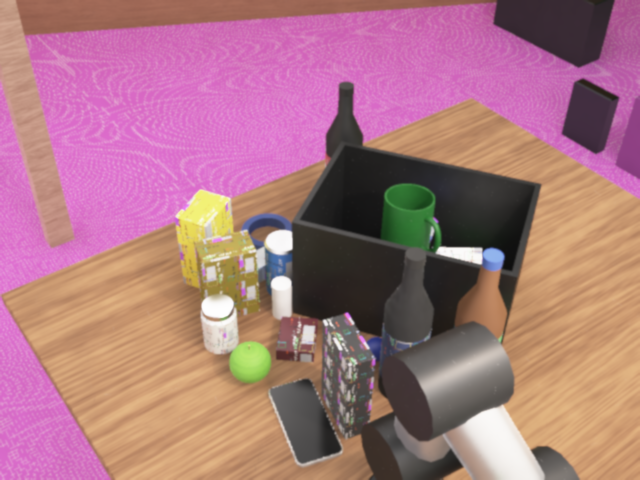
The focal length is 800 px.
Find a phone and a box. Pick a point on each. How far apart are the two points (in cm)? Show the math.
Phone: pixel (305, 422), depth: about 130.0 cm
Box: pixel (346, 374), depth: about 119.0 cm
Gap across the image: about 11.5 cm
Depth gap = 130.0 - 119.0 = 11.0 cm
Straight-line distance = sqrt(gap across the image^2 + depth gap^2) = sqrt(11.5^2 + 11.0^2) = 15.9 cm
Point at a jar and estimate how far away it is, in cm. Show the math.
Location: (219, 324)
Edge pixels: (217, 294), (221, 353)
Size in pixels = sqrt((221 - 217)^2 + (353 - 294)^2) = 59 px
Physical size: about 10.6 cm
Distance = focal length * physical size / size in pixels = 800 * 10.6 / 59 = 143.7 cm
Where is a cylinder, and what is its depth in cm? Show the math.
Location: (281, 297)
Edge pixels: (282, 277), (282, 315)
Size in pixels = 315 - 277 = 38 px
Physical size: about 7.3 cm
Distance = focal length * physical size / size in pixels = 800 * 7.3 / 38 = 153.7 cm
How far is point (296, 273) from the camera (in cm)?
142.6
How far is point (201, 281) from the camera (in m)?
1.44
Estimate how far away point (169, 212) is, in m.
2.85
